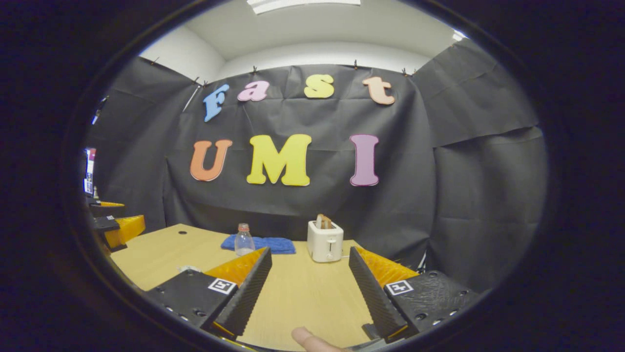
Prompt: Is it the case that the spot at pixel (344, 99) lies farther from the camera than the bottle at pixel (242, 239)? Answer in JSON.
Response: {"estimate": true}

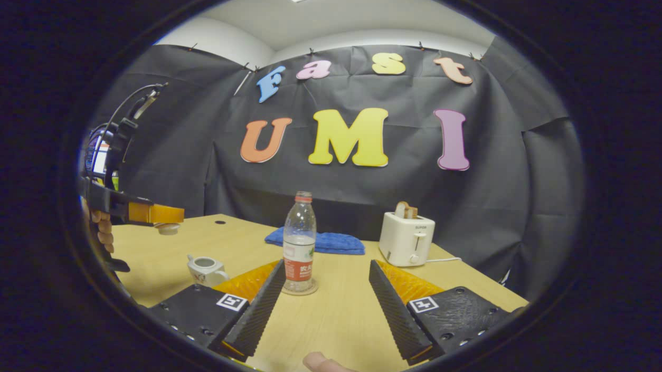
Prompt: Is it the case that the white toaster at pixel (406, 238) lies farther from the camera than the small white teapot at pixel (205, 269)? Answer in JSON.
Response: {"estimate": true}

